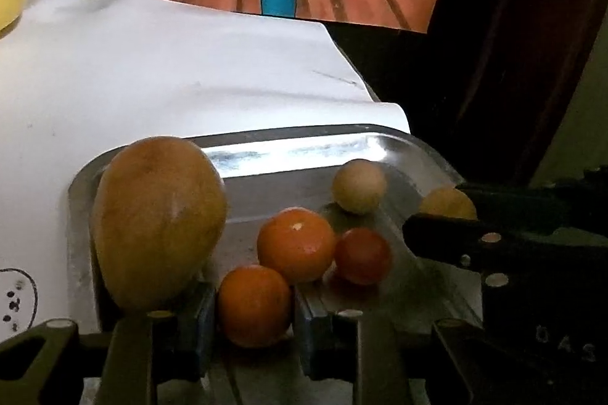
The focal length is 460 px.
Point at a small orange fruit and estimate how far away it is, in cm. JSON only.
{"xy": [253, 304], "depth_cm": 14.1}
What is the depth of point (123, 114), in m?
0.285
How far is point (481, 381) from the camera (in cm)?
6.7
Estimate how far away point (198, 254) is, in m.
0.161
